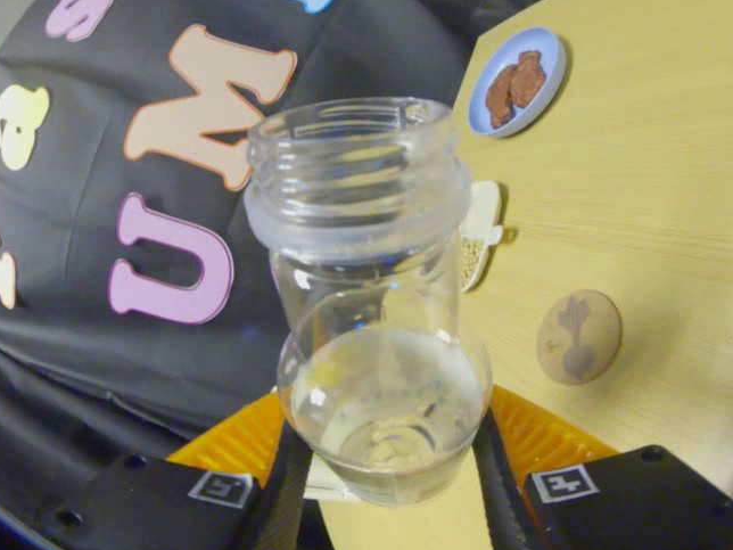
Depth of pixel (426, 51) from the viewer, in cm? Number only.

65.9

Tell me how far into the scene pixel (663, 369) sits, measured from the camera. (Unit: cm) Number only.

18.8

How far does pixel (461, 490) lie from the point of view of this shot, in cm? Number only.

30.5

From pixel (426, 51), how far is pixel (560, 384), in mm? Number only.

765

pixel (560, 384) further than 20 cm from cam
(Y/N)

Y

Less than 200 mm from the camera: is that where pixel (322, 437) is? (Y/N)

Y

